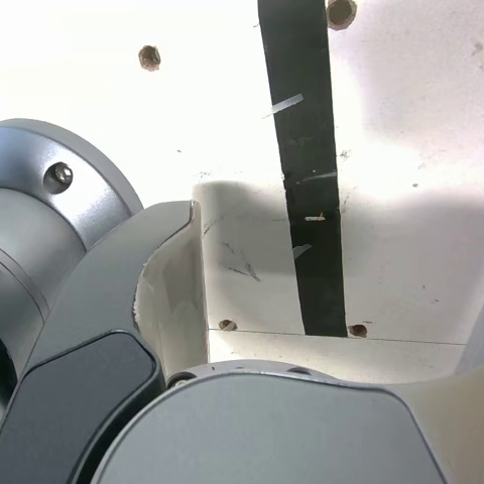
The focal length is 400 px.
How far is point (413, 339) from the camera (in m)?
0.182
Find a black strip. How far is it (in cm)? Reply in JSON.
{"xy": [292, 24], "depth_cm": 12.3}
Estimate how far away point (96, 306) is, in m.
0.080
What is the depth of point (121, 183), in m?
0.173
